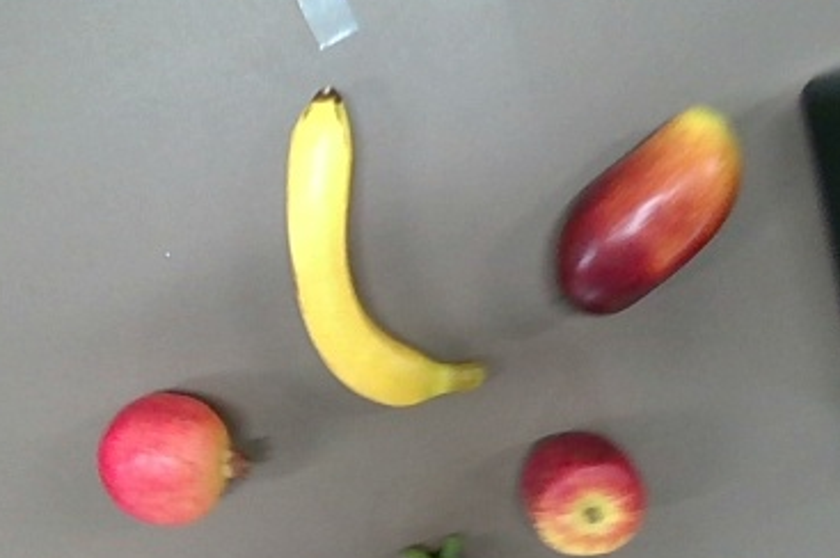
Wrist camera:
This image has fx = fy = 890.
Prompt: Estimate the width of the small red apple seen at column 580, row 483: is it above 12 cm? Reply YES or NO.
Response: NO.

Prompt: The banana stays where it is. Does the small pale scrap need to move up or down in the image to get there?
Response: Down.

Prompt: in this photo, which way does the small red apple have to slide to end up at the banana: right or left?
Response: Left.

Prompt: Regarding the picture, is the small red apple down or up from the banana?
Response: Down.

Prompt: in this photo, which way does the small red apple have to slide to end up at the small pale scrap: right or left?
Response: Left.

